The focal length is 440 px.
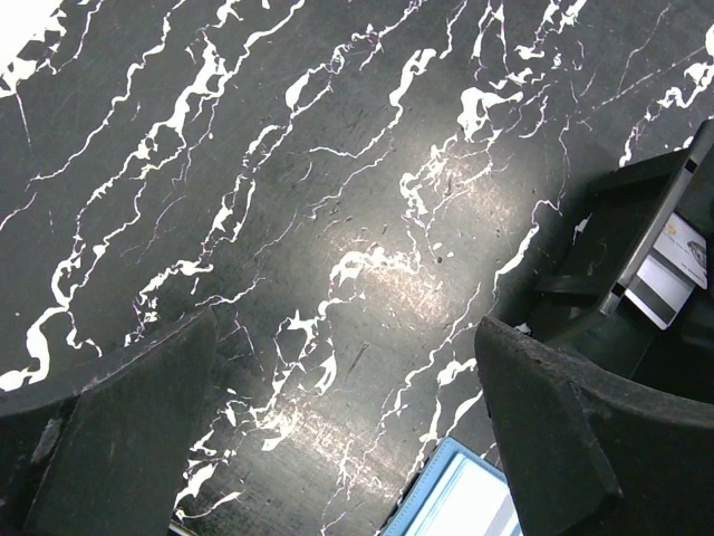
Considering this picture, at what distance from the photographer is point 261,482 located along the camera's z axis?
29.4 centimetres

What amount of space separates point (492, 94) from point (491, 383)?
0.855ft

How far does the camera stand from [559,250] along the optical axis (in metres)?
0.331

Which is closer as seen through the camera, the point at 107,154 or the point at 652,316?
the point at 107,154

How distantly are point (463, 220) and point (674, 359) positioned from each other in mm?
186

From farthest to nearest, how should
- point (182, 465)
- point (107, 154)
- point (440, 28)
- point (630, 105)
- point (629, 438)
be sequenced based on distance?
point (630, 105) → point (440, 28) → point (107, 154) → point (182, 465) → point (629, 438)

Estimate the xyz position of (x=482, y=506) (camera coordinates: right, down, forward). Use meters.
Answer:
(0.095, 0.166, 0.307)

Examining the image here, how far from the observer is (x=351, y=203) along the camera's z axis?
1.001ft

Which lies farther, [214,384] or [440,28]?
[440,28]

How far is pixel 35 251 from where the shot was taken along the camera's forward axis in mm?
273

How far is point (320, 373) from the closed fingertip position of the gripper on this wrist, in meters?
0.161

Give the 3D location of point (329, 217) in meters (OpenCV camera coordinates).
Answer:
(-0.013, -0.037, 0.303)

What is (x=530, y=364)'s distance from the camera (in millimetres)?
103

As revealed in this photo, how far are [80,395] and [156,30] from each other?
0.285 metres

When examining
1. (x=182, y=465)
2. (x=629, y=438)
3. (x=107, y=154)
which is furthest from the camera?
(x=107, y=154)

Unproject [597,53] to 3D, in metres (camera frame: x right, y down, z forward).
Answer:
(0.194, -0.170, 0.338)

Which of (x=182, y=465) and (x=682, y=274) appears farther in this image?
(x=682, y=274)

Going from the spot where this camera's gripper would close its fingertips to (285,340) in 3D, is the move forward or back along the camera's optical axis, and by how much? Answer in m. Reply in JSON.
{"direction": "forward", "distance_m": 0.148}

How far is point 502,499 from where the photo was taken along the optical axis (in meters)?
0.310

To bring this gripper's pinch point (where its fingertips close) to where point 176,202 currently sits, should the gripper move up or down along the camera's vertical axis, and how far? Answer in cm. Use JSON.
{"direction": "up", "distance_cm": 6.4}

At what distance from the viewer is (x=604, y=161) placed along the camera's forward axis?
33.8cm

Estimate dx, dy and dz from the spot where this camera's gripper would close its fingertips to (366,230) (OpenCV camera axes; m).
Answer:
(0.014, -0.047, 0.157)

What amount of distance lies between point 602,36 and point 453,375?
28.8 cm

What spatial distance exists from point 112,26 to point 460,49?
239mm

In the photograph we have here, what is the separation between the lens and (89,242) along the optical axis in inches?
10.94

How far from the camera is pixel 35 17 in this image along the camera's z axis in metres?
0.274

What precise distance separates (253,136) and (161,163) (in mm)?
63
